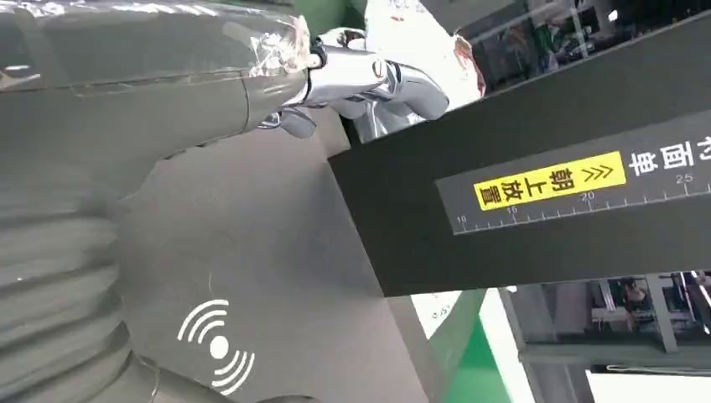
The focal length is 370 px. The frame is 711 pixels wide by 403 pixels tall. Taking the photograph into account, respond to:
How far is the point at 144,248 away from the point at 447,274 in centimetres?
24.8

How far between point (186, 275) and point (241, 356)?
6.8cm

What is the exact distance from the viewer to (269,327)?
0.873ft

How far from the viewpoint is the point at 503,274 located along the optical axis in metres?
0.311

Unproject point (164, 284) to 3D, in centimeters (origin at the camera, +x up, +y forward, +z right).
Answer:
(-4.7, 21.0, -11.0)

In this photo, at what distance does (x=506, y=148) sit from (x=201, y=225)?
0.226 meters

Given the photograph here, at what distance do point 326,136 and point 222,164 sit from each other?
0.136 m

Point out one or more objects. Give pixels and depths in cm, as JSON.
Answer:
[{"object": "plate", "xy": [277, 253], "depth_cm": 28.6}]

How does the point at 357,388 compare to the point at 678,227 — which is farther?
the point at 357,388

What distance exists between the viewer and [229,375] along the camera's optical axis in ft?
0.763

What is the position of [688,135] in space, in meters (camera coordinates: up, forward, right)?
(0.042, 0.221, 0.205)

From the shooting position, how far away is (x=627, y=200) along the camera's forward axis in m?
0.248

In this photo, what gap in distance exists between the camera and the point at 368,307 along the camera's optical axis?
14.60 inches

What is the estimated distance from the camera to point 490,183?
0.951 ft

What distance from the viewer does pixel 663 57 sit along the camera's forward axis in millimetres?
215

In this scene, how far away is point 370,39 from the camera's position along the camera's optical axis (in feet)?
1.458
